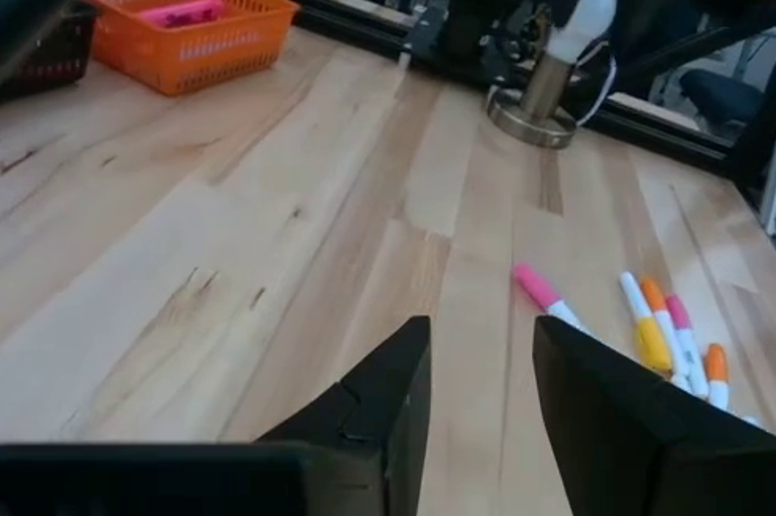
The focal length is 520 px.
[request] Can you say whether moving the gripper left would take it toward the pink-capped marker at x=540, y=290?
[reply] No
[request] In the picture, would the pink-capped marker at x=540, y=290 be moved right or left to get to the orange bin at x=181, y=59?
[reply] Left
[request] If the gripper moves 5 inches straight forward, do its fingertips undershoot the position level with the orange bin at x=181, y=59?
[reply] Yes
